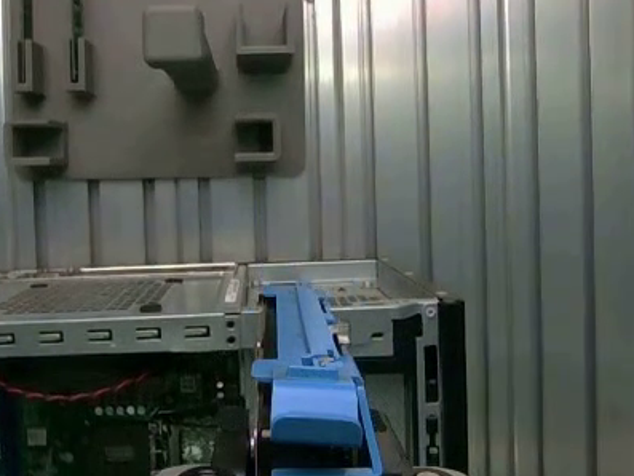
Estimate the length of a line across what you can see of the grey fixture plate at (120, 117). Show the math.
Physical span: about 20.2 cm
Edge pixels: (12, 24), (303, 17)
Span in the image = sqrt((303 - 12)^2 + (24 - 17)^2) = 291 px
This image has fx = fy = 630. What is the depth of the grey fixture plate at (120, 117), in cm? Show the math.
Distance = focal length * physical span / span in the image = 630 * 20.2 / 291 = 43.7 cm
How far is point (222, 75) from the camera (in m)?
0.45
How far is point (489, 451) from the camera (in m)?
0.46
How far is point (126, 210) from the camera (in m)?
0.45
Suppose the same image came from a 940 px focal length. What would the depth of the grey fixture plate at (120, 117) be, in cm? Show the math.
Distance = focal length * physical span / span in the image = 940 * 20.2 / 291 = 65.3 cm
